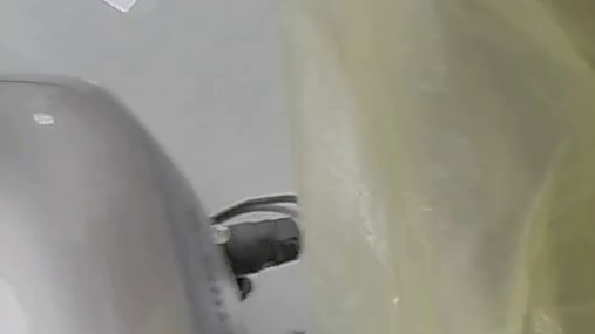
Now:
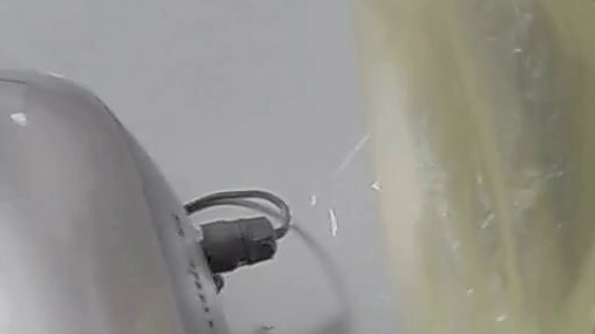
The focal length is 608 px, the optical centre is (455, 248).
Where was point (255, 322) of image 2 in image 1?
[289, 326]
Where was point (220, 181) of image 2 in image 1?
[253, 189]
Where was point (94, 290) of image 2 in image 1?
[102, 283]
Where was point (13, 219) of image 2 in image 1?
[26, 216]
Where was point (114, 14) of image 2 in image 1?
[151, 33]
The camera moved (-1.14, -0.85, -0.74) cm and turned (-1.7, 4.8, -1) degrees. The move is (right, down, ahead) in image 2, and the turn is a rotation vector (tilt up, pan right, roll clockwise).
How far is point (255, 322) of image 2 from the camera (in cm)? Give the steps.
In image 1: (289, 326)
Lens distortion: too large to triangulate
Estimated depth ~ 39.9 cm
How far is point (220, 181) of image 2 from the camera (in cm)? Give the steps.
In image 1: (253, 189)
Lens distortion: too large to triangulate
Estimated depth ~ 43.4 cm
